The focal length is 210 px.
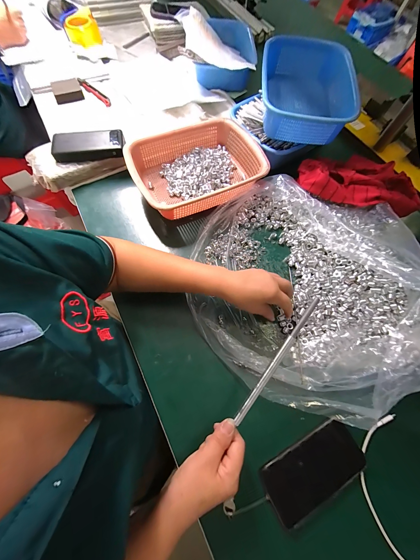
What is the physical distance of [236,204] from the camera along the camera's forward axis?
1.590 ft

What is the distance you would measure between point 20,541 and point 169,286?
0.269 m

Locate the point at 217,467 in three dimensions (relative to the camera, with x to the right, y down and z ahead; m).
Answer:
(0.010, 0.238, 0.273)

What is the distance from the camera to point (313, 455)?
1.099ft

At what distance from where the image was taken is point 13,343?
14.8cm

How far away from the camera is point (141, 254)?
1.105 ft

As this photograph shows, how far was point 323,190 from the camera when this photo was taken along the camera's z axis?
1.487ft

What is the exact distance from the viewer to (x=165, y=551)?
24.8cm

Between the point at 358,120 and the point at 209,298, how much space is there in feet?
2.285

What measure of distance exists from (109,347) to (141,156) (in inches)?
17.83

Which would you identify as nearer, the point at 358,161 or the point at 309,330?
the point at 309,330

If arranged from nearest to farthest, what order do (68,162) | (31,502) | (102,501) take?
1. (31,502)
2. (102,501)
3. (68,162)

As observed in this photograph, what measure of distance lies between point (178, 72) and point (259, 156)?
20.63 inches

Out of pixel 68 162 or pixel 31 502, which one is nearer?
pixel 31 502

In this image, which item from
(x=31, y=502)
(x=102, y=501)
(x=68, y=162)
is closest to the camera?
(x=31, y=502)

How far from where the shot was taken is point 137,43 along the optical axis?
2.410ft

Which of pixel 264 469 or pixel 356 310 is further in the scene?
pixel 356 310

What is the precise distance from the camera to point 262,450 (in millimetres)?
352

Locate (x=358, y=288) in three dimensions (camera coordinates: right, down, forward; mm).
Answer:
(293, 15, 411)

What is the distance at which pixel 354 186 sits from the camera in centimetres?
45.9

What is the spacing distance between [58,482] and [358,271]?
1.687 feet

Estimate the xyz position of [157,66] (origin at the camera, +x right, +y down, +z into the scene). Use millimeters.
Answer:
(-181, -732, 696)
